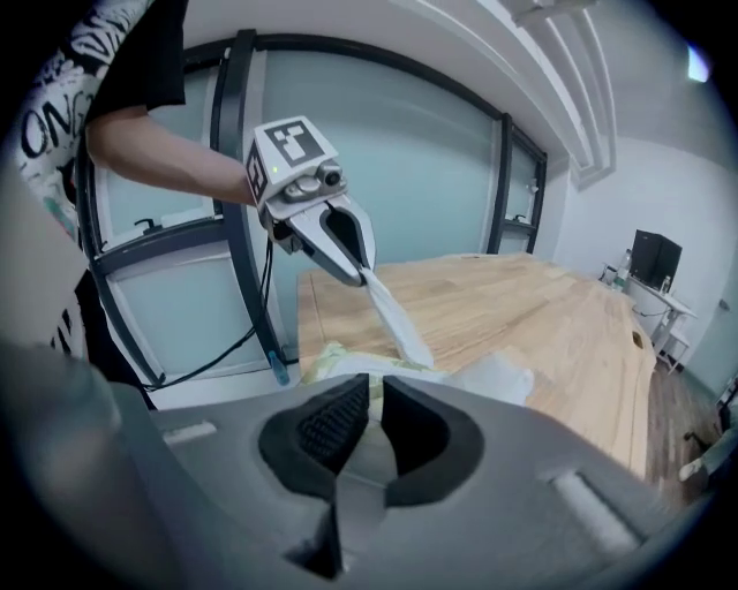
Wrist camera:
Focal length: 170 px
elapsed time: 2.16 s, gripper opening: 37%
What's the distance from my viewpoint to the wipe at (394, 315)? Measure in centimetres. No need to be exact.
18 centimetres
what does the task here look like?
handling a soft wipe or tissue with two grippers
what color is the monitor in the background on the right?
black
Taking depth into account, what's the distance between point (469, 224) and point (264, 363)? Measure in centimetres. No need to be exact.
174 centimetres
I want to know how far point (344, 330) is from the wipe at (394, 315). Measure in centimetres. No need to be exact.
11 centimetres
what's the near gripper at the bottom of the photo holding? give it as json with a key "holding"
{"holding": "thin, pale, flexible material"}
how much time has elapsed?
2.16 s
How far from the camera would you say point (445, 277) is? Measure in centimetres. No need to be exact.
48 centimetres
